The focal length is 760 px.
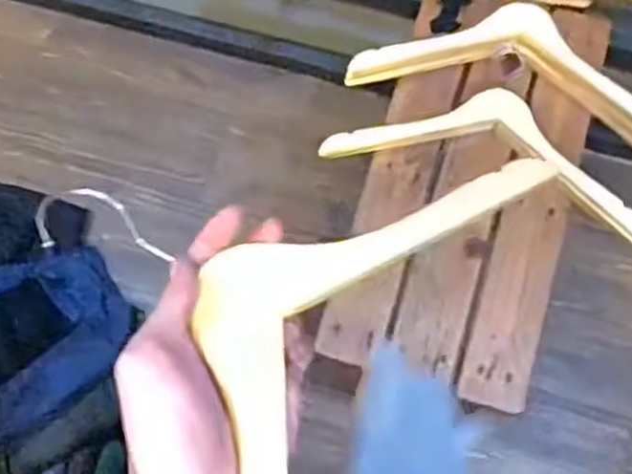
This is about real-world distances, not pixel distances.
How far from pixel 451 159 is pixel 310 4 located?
2.287ft

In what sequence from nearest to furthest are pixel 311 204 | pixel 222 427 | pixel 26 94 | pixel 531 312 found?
pixel 222 427 → pixel 531 312 → pixel 311 204 → pixel 26 94

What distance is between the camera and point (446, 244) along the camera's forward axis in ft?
3.30

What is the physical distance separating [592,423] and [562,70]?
0.67 meters

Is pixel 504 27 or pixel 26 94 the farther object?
pixel 26 94

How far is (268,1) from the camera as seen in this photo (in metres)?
1.65

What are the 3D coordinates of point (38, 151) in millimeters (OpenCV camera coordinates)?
(-575, -178, 1608)

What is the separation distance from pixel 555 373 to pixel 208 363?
114.9 cm

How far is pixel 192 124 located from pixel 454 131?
769 mm

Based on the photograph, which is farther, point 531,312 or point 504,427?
point 504,427

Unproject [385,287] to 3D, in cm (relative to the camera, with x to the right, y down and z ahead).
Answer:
(9.3, 6.7, 101.7)

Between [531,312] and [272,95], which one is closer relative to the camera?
[531,312]

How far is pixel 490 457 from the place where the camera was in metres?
1.34

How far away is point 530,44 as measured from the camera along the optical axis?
3.384 feet

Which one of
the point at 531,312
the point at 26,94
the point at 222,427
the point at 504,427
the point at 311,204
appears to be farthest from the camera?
the point at 26,94

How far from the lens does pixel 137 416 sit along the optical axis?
32.3 cm

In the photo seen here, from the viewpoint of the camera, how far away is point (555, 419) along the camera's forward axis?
4.469 feet

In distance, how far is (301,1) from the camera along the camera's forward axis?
1.60 m

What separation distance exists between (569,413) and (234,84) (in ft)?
3.14

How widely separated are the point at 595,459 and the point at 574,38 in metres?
0.74

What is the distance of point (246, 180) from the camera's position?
1.56m

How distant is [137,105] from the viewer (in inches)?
66.21

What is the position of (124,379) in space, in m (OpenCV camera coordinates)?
(-0.081, 0.061, 0.327)
